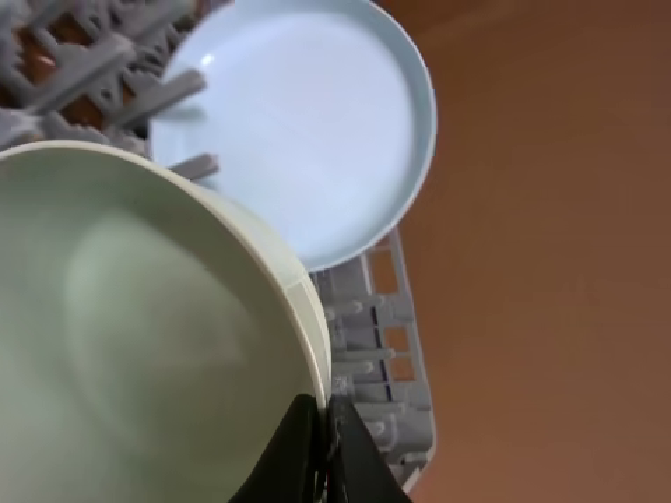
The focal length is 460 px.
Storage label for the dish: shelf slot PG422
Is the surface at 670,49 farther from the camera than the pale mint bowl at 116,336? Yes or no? Yes
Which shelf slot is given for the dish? PG422
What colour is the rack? Grey
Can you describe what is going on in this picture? A dark gripper is at the rim of a pale green dish in the foreground. Behind it, a light blue plate sits in a grey plastic rack with prongs. The rack is on a plain brown surface.
